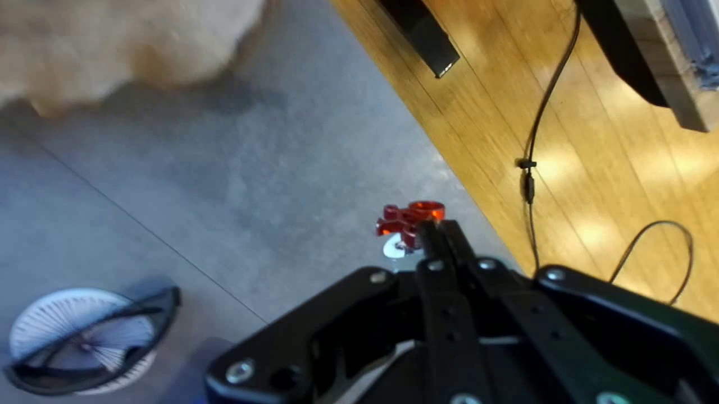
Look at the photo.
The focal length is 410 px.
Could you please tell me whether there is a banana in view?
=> No, there is no banana in view.
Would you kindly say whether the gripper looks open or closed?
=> The gripper looks closed, or nearly so, at its tip.
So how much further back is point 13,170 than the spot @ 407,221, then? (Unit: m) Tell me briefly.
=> I'd say 0.116m.
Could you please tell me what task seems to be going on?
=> Handling a small red object
